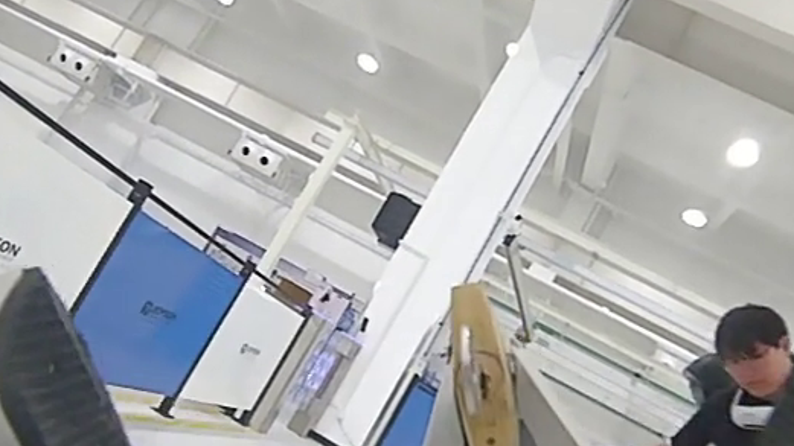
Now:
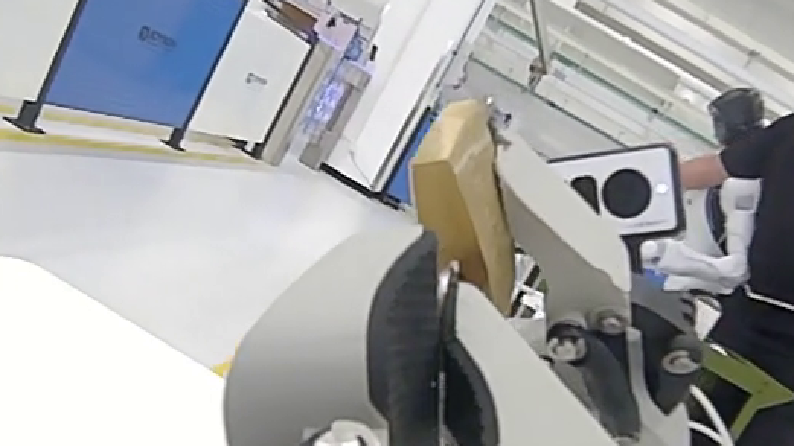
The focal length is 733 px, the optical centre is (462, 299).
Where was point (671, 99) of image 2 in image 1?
[651, 363]
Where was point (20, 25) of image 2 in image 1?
hidden
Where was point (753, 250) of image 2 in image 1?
out of view
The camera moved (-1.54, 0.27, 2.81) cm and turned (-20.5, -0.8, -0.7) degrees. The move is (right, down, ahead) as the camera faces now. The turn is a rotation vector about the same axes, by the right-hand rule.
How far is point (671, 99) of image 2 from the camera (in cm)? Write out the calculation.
Same point in image 1: (651, 363)
Lens distortion: small
With the camera's turn undone = (651, 363) rotated by (20.5, 0.8, 0.7) degrees = (669, 98)
Disparity in x = 669 - 671 = -2 px, too small to triangulate
Estimated depth ≈ 705.9 cm
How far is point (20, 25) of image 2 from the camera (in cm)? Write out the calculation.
Same point in image 1: hidden, so can't triangulate
Estimated depth ≈ 331.2 cm
